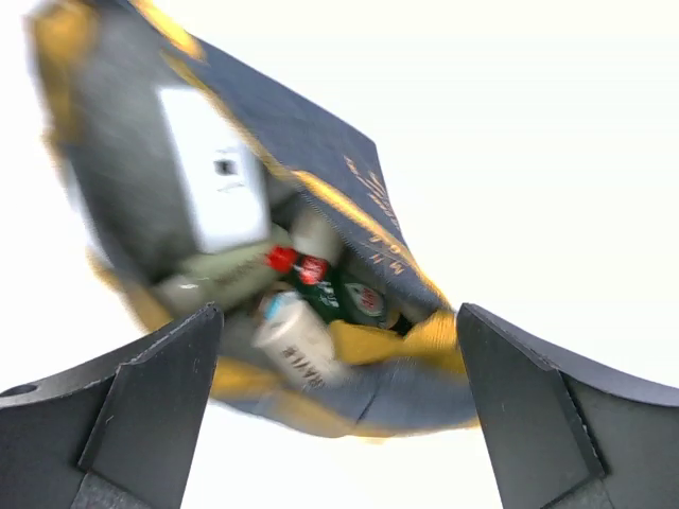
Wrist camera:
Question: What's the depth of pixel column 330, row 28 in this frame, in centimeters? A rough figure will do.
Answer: 65 cm

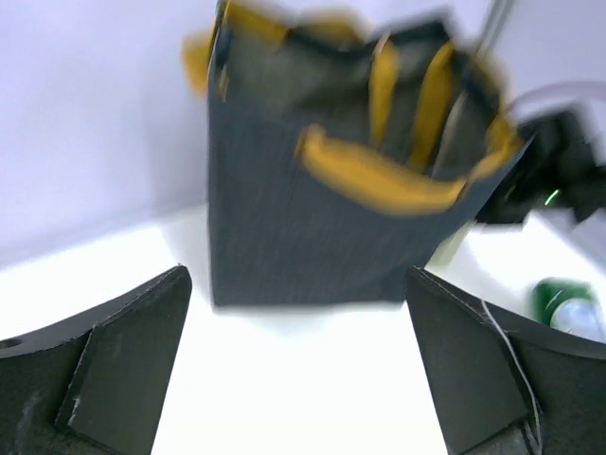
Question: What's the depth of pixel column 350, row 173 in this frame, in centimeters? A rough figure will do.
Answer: 30 cm

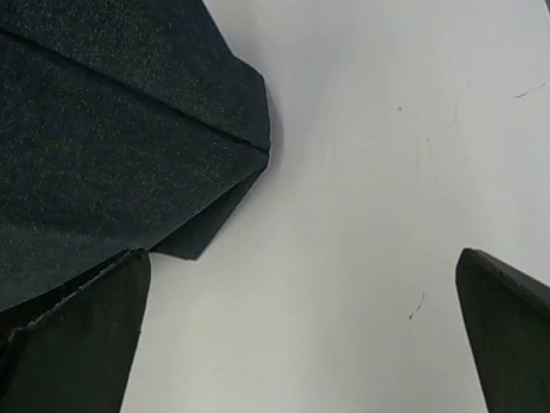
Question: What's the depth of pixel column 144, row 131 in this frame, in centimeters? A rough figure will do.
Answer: 36 cm

